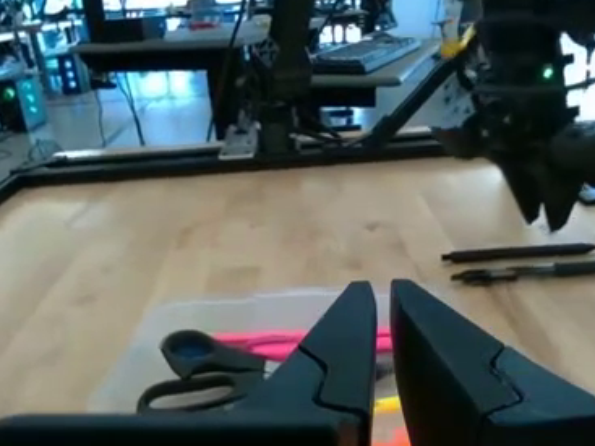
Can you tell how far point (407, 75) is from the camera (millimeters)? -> approx. 1038 millimetres
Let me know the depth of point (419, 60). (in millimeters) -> approx. 1173 millimetres
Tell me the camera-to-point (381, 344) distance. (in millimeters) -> approx. 349 millimetres
